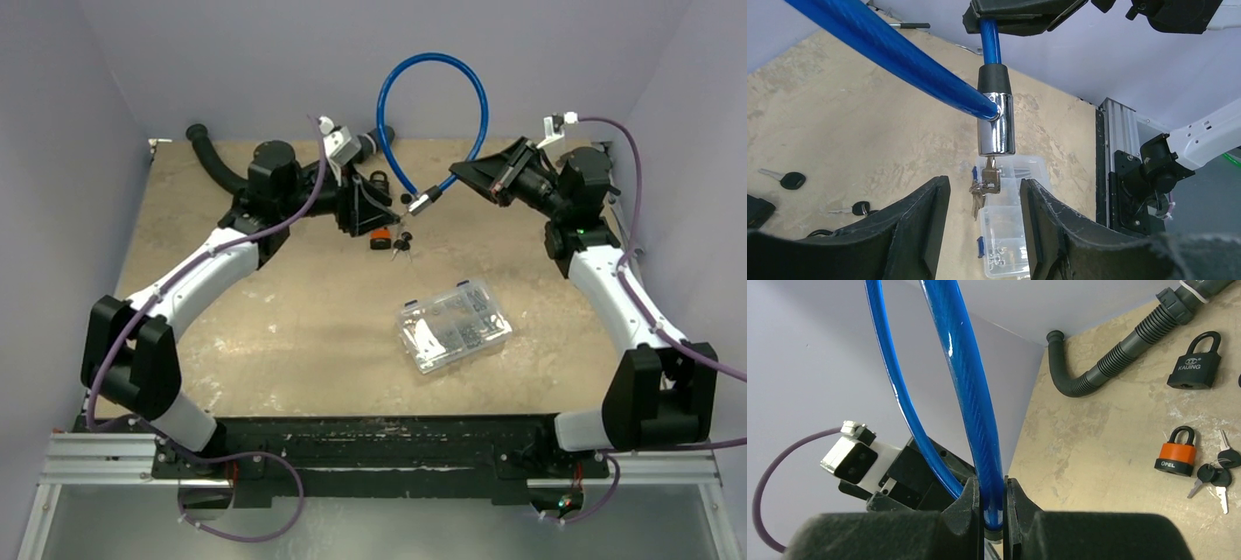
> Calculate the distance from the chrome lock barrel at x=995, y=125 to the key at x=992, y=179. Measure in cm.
~3.3 centimetres
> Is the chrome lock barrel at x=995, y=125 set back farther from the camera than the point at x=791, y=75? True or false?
false
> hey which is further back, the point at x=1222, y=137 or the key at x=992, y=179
My answer is the point at x=1222, y=137.
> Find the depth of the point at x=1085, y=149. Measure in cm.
Maybe 60.7 centimetres.
